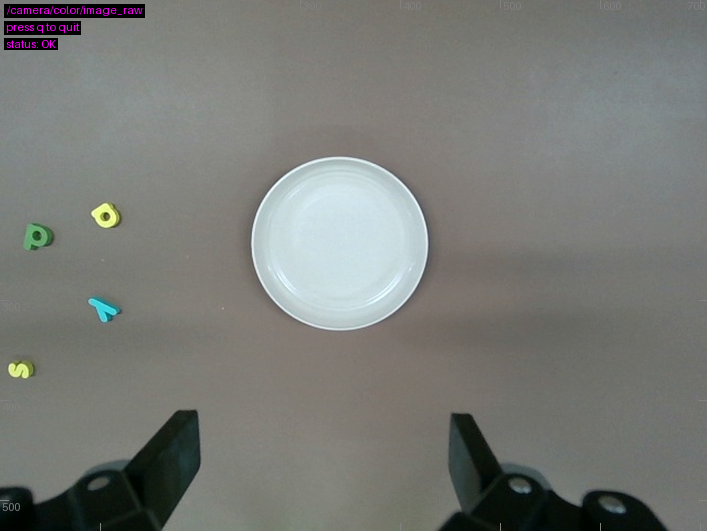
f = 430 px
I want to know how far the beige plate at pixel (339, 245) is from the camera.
0.499 meters

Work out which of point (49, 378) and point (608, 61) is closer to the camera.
point (608, 61)

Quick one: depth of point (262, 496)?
0.583 meters

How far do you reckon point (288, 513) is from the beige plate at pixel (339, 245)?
0.386 meters

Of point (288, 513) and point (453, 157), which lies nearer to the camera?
point (453, 157)

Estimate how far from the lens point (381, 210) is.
0.489 meters

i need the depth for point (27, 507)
0.102 meters

